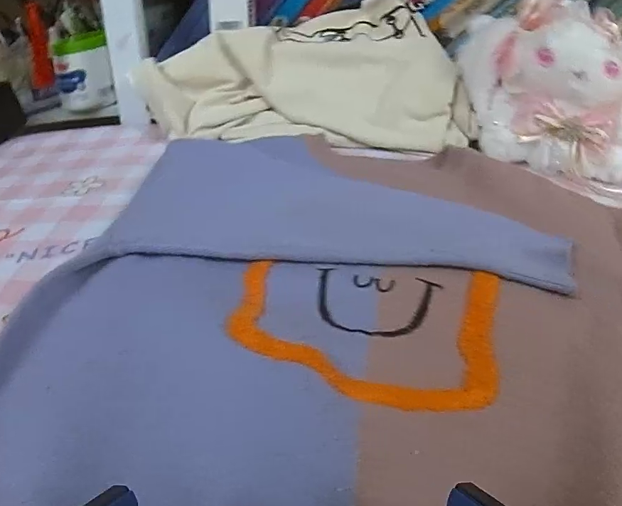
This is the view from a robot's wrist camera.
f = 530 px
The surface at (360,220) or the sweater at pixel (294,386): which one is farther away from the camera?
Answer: the surface at (360,220)
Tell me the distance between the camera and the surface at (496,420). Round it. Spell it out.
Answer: twenty-one centimetres
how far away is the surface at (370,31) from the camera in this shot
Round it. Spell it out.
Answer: fifty-two centimetres
